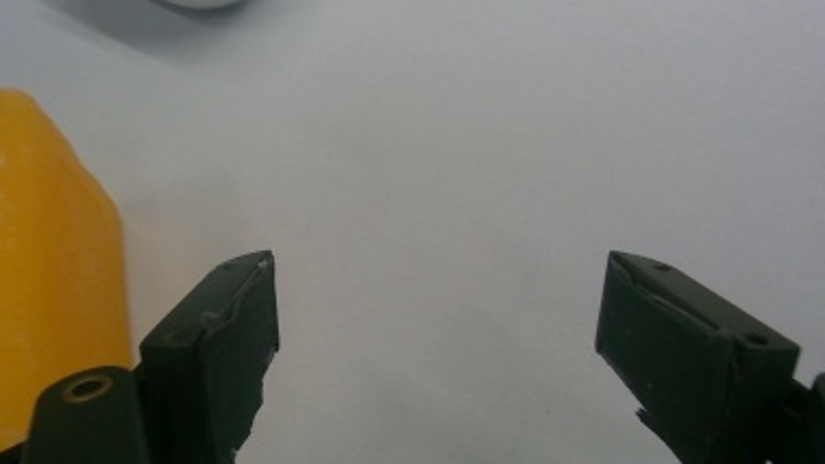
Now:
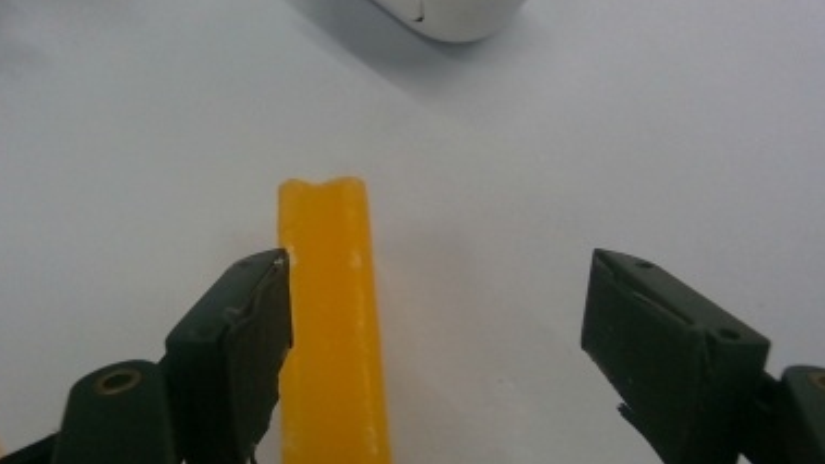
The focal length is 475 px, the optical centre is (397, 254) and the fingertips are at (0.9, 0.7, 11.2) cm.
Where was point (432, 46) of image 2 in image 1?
[185, 17]
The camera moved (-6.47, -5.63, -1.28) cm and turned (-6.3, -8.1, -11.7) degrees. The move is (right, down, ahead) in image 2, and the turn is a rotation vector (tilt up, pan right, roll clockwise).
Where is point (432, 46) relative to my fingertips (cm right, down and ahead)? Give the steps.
Match in image 1: (185, 17)
Lens distortion: small
Corrected for the turn = (185, 17) rotated by (6.3, 8.1, 11.7) degrees = (307, -72)
Parallax in x = 307 - 432 = -125 px
Pixels from centre = 307 - 397 = -90 px
Depth = (focal length × move right - pixels from centre × move ahead) / parallax = (475 × (-6.47) - (-90) × (-1.28)) / (-125) = (-3073.25 - 115.2) / (-125) = -3188.45 / (-125) = 25.5 cm
Right of the camera = (x - centre x) × depth / focal length = (432 - 397) × 25.5 / 475 = 1.9 cm
Down from the camera = (y - centre y) × depth / focal length = (46 - 254) × 25.5 / 475 = -11.2 cm
From the fingertips = (right, down, depth) - fingertips = (1.9, -11.2, 25.5) - (0.9, 0.7, 11.2) = (1.0, -11.9, 14.3) cm
Would the fingertips close on that exact spot? no
